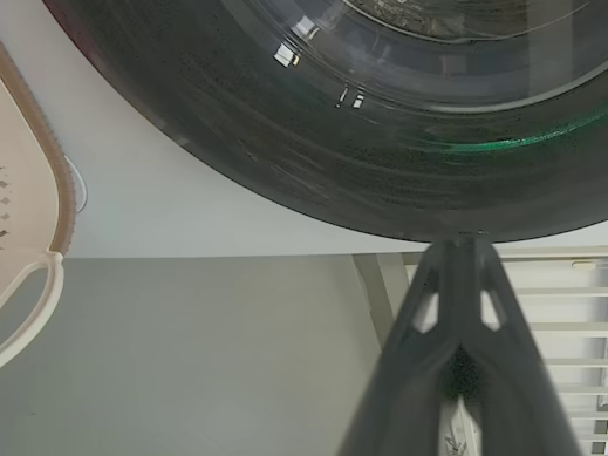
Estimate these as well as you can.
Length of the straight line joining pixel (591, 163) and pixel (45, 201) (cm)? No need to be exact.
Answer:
40 centimeters
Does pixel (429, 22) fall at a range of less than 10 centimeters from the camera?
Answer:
no
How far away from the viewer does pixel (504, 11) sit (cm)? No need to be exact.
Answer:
34 centimeters
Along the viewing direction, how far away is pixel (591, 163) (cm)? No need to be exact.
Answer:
34 centimeters
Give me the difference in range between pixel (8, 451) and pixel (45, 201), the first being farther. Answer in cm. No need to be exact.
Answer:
14 centimeters
